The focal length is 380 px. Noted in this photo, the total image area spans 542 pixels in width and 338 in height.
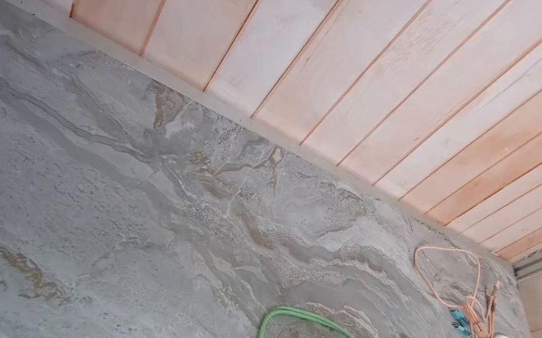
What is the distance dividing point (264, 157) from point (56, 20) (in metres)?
0.217

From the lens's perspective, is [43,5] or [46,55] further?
[43,5]

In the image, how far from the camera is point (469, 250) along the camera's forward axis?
2.105ft

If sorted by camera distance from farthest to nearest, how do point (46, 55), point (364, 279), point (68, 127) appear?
point (364, 279) → point (46, 55) → point (68, 127)

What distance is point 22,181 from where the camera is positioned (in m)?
0.325

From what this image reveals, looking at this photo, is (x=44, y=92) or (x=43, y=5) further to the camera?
(x=43, y=5)

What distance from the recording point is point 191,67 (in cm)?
48.2

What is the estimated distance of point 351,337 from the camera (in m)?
0.398

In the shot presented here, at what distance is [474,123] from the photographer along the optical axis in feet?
1.672

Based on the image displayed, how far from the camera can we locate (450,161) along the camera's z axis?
56.4 cm

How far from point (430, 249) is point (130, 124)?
1.461 ft

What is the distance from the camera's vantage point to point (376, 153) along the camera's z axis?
564mm

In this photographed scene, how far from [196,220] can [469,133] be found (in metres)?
0.395

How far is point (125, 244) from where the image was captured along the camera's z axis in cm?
33.5

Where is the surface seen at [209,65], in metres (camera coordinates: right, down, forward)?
(-0.061, -0.104, 0.479)

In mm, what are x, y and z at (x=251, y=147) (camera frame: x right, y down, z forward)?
(-18, -20, 469)

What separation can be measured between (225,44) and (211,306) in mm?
265

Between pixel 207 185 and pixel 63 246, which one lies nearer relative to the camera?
pixel 63 246

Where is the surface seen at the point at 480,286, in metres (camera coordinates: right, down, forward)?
(0.373, 0.195, 0.600)

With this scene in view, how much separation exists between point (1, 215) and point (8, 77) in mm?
115

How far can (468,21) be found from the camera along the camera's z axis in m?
0.417

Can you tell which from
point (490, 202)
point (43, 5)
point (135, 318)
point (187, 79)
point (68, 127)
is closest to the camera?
point (135, 318)

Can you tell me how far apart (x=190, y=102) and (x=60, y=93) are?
0.117 meters
